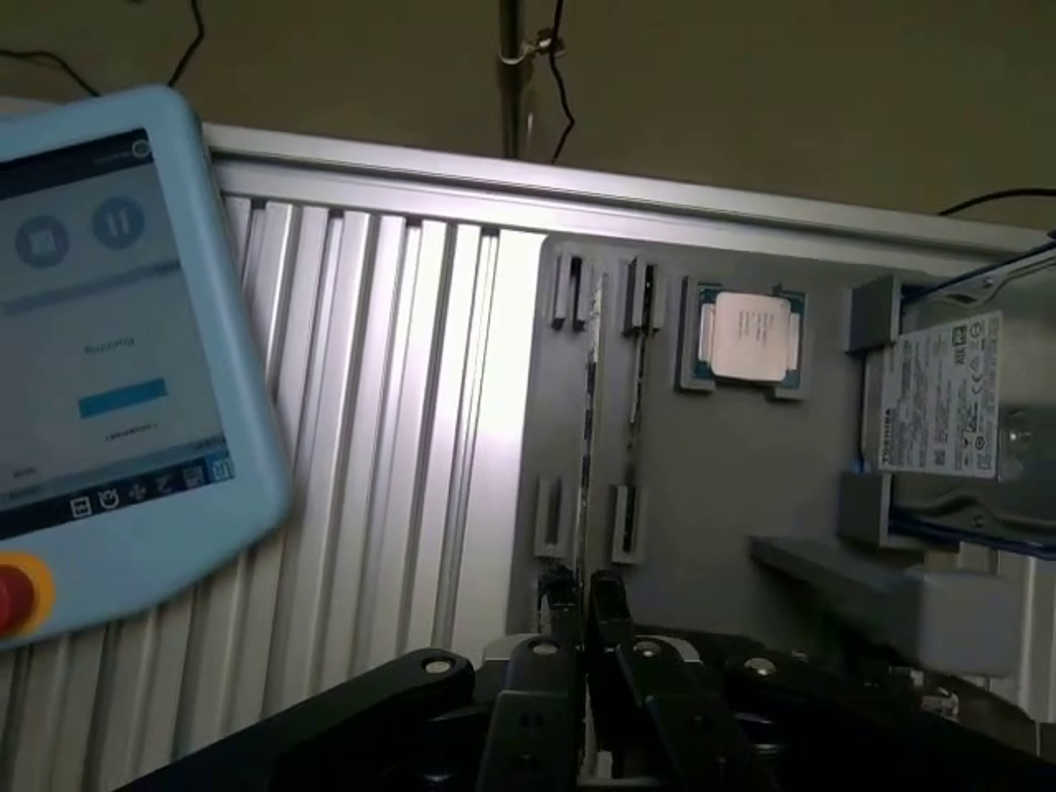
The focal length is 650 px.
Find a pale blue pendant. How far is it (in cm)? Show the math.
Position in the image: (99, 330)
Edge pixels: (145, 86), (145, 609)
Size in the image = 609 - 86 = 523 px
Actual size ~ 23.1 cm
Distance from the camera = focal length * actual size / size in the image = 650 * 23.1 / 523 = 28.7 cm
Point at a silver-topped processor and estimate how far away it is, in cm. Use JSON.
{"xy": [751, 339], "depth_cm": 31.5}
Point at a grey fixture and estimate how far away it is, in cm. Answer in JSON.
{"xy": [710, 497], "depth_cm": 32.2}
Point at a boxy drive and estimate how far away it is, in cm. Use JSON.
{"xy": [957, 398], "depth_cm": 25.3}
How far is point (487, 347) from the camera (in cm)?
32.9
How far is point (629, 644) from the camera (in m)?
0.114
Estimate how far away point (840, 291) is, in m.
0.333
